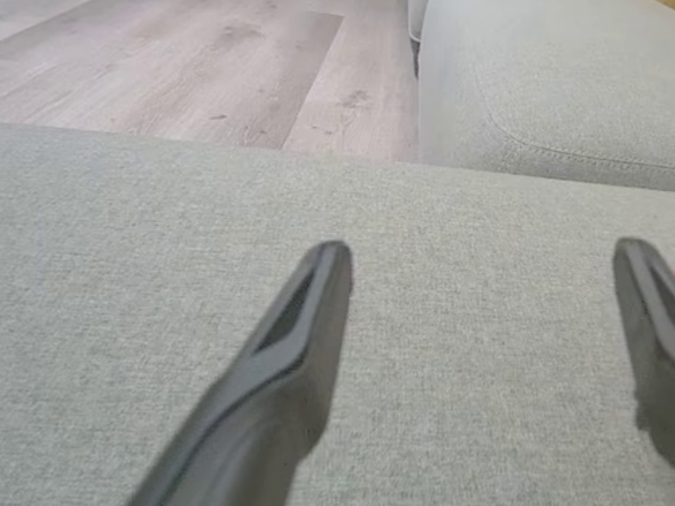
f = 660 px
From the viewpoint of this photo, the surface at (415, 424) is 23cm away.
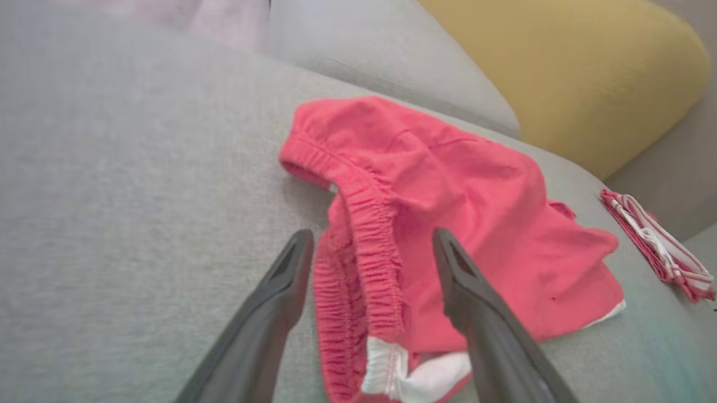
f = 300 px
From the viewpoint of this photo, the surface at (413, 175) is 16cm away.
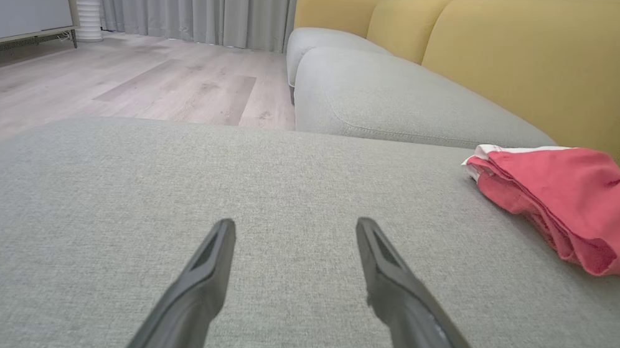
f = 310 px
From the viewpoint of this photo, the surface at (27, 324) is 13cm away.
